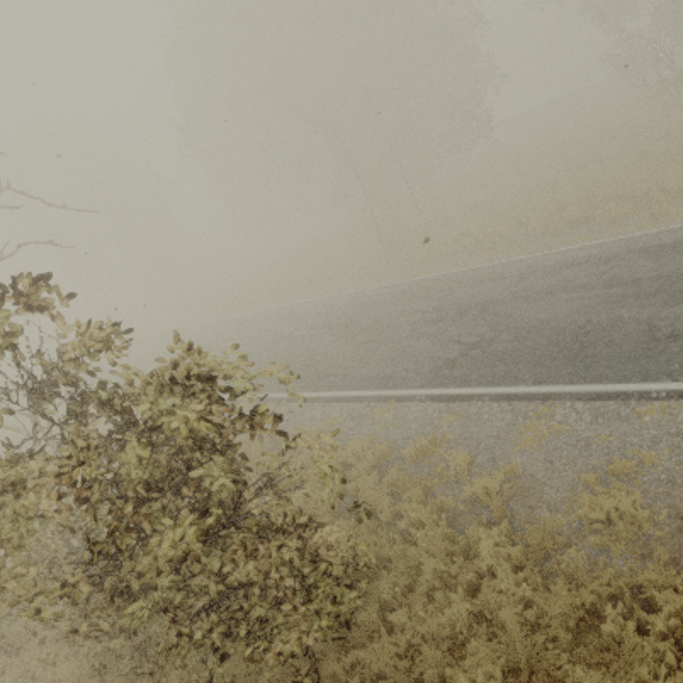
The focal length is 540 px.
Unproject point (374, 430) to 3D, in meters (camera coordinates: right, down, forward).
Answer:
(0.78, 2.00, 11.79)

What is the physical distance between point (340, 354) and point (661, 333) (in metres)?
8.98

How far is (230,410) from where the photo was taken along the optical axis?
438 cm

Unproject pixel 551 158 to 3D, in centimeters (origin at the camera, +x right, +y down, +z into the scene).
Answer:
(1031, -876, 2635)

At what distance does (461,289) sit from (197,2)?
3173 centimetres

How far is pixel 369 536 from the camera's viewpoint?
8.73 m

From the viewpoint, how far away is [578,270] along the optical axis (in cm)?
1366

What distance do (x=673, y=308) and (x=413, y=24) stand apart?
26.5 m

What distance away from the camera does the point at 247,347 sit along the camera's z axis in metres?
21.6

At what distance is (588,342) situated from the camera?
1041cm

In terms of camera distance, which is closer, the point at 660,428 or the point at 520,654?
the point at 520,654

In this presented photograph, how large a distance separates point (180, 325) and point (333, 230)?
461 inches

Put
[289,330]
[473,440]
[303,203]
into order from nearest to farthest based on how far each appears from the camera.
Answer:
[473,440]
[289,330]
[303,203]

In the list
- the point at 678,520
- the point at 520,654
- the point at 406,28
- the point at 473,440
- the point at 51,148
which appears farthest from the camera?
the point at 51,148

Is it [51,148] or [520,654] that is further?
[51,148]

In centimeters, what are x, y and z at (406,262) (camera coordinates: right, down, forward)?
(278, -311, 2233)

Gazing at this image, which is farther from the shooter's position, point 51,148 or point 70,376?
point 51,148

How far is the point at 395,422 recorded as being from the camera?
11655mm

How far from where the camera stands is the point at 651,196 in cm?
1632

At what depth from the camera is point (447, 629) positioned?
6165 mm

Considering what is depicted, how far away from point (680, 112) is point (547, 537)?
24.7m

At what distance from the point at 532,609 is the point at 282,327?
659 inches
